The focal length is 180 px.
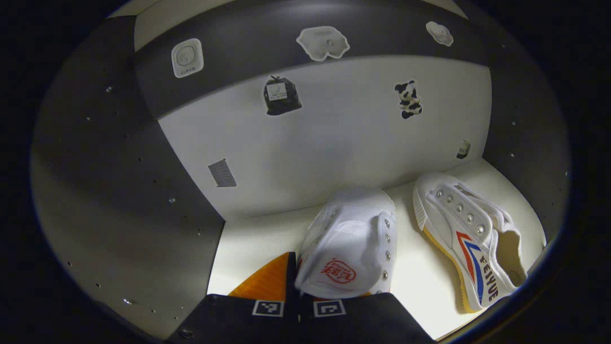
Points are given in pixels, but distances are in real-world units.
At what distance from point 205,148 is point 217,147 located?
16mm

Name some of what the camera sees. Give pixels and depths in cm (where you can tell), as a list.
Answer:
- back wall (332, 132): 18.9 cm
- white shoe (352, 240)

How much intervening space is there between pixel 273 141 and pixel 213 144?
0.234 feet

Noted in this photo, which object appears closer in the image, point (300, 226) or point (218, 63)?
point (218, 63)

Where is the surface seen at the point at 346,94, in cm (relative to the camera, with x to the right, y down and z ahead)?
(4.2, -8.7, 16.3)

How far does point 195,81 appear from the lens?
0.140 m

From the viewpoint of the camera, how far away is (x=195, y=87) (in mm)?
144

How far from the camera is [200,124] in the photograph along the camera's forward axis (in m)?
0.170

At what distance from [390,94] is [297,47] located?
11.0 centimetres

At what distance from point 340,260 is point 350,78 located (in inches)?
7.01

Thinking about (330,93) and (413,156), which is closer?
(330,93)

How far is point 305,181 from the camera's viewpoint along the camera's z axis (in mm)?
229

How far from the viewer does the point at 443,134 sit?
19.1cm

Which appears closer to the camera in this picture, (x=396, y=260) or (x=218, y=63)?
(x=218, y=63)

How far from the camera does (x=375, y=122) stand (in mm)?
183

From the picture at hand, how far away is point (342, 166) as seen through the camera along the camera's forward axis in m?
0.217

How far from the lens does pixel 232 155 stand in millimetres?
199

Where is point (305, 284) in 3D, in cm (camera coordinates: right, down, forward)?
(0.1, 7.7, 9.0)
